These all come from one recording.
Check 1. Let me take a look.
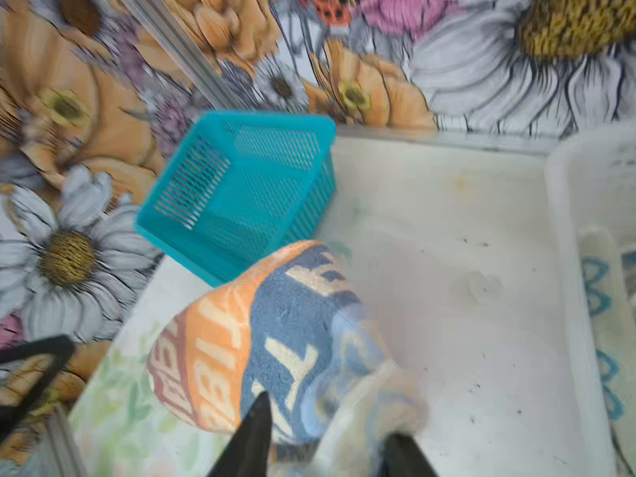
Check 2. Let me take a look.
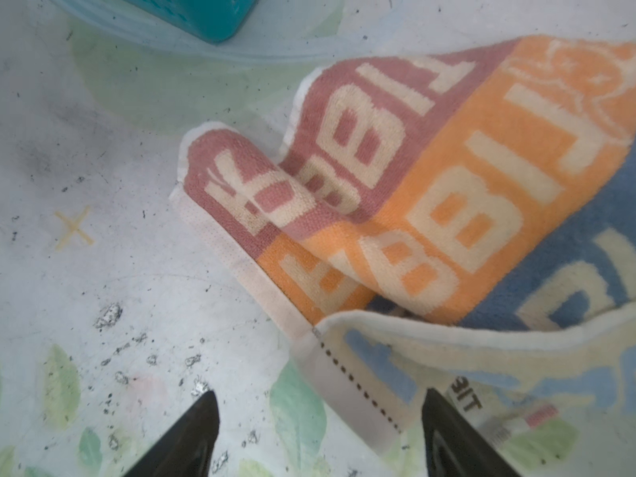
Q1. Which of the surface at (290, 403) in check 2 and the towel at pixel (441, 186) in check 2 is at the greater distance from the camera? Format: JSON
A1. {"answer": "surface at (290, 403) in check 2"}

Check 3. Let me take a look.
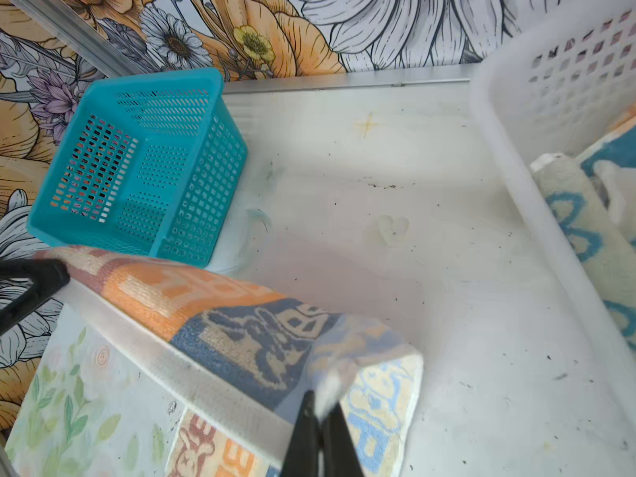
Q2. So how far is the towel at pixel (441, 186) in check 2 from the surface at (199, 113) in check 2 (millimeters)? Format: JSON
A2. {"answer_mm": 153}

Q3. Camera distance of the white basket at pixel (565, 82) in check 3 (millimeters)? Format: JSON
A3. {"answer_mm": 209}

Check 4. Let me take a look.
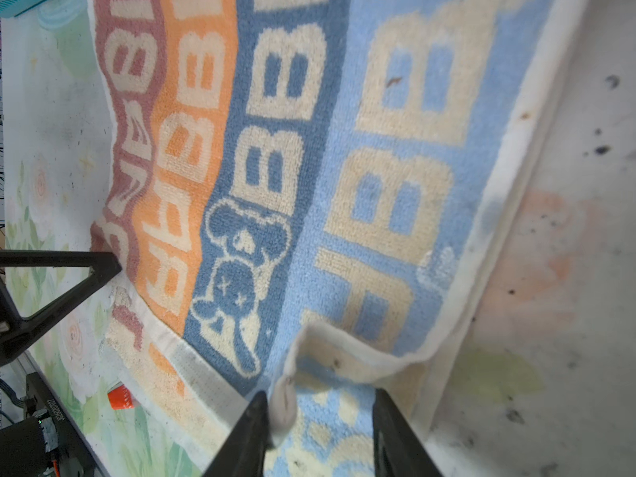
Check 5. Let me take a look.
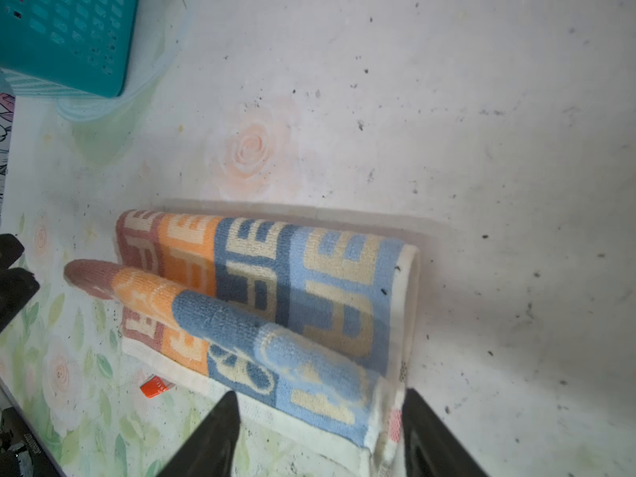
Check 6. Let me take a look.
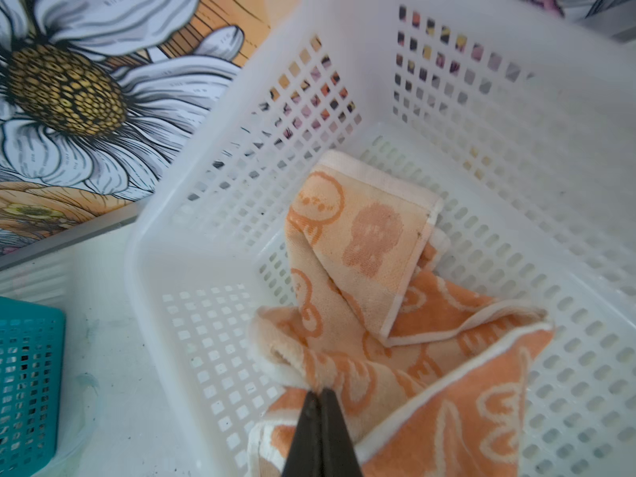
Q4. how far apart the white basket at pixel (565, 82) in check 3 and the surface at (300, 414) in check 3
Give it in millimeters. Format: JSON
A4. {"answer_mm": 287}

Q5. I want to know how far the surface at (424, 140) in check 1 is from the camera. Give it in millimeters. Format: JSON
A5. {"answer_mm": 432}

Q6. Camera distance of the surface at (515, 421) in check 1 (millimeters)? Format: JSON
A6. {"answer_mm": 245}

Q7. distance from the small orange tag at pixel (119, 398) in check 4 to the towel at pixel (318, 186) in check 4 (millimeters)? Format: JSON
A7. {"answer_mm": 261}

